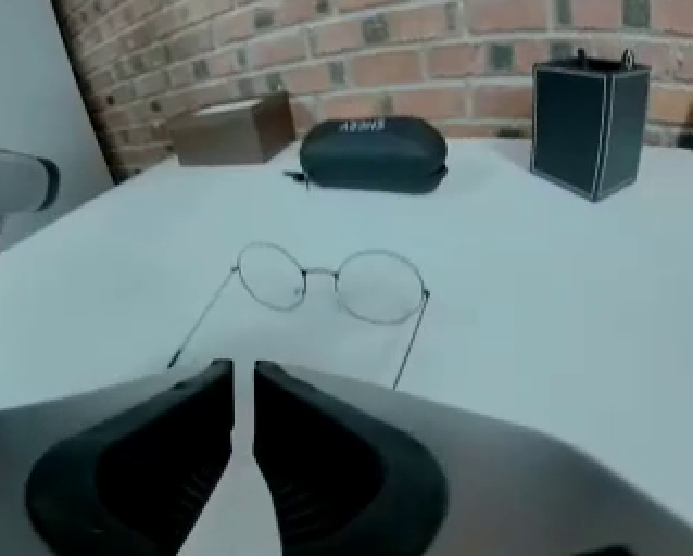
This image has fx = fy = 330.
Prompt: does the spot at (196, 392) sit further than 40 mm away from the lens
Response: yes

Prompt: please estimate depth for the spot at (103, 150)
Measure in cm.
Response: 77.0 cm or so.

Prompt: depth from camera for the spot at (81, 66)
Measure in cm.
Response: I'd say 57.9 cm.

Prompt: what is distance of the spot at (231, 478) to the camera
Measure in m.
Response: The depth is 0.152 m.

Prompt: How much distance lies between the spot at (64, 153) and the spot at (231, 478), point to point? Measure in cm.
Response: About 85.7 cm apart.

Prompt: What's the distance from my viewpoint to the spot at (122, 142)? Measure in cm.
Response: 71.7 cm, roughly.

